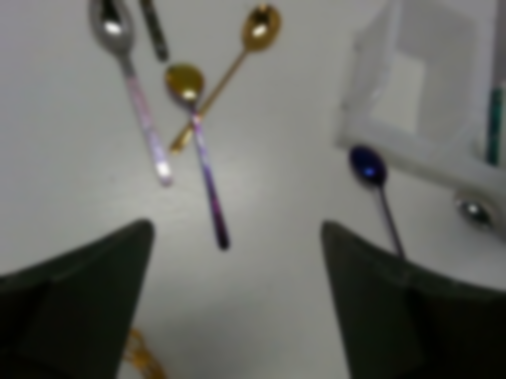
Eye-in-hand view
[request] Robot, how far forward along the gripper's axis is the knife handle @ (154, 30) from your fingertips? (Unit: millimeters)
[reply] 265
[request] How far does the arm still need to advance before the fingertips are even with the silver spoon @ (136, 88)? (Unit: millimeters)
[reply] 201
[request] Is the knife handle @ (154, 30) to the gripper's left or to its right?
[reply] left
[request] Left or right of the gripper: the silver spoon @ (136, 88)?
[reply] left
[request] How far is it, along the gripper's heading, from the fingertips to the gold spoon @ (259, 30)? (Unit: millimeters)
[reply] 285
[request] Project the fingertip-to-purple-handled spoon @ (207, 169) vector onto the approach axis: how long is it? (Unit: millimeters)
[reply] 140
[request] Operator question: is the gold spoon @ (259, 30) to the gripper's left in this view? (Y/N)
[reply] N.
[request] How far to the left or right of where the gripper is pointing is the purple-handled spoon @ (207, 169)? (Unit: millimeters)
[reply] left by 36
